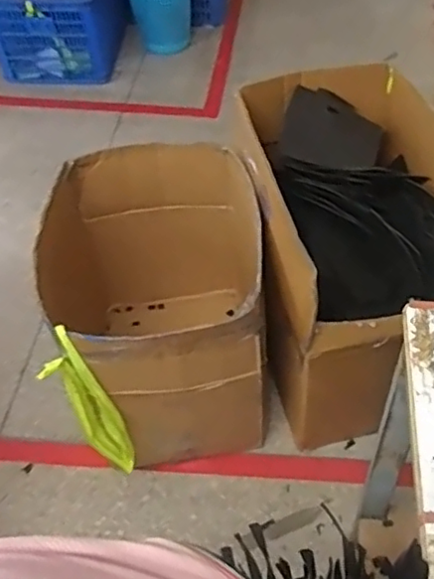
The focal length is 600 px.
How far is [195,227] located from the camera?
1516 millimetres

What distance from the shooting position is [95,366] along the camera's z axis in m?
1.043

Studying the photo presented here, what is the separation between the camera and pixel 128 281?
62.16 inches

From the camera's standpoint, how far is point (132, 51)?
2.435 meters

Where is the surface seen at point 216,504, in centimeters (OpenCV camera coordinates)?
(-0.1, 46.6, 129.0)

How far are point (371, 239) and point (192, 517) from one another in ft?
2.328

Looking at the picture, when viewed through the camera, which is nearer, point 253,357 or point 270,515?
point 253,357

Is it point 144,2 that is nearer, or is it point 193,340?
point 193,340

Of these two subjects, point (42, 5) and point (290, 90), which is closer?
point (290, 90)

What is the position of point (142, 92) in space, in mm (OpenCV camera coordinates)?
(-262, -714, 2311)

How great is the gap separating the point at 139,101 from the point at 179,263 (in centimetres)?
95.8

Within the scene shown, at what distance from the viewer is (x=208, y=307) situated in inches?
65.05

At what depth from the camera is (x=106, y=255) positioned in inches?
59.69

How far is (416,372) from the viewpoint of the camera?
2.094 ft

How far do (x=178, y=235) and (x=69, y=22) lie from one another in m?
1.023

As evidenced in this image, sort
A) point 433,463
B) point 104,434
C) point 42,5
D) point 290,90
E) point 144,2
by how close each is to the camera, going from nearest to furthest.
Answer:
point 433,463 → point 104,434 → point 290,90 → point 42,5 → point 144,2

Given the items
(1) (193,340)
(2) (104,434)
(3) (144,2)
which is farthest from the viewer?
(3) (144,2)

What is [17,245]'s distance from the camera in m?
1.899

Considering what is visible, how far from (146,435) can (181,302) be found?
48.7 cm

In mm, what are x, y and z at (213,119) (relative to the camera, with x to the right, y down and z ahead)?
(-6, -587, 2162)

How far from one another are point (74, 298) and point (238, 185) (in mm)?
498

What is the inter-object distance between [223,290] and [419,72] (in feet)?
4.314

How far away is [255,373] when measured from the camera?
1126mm
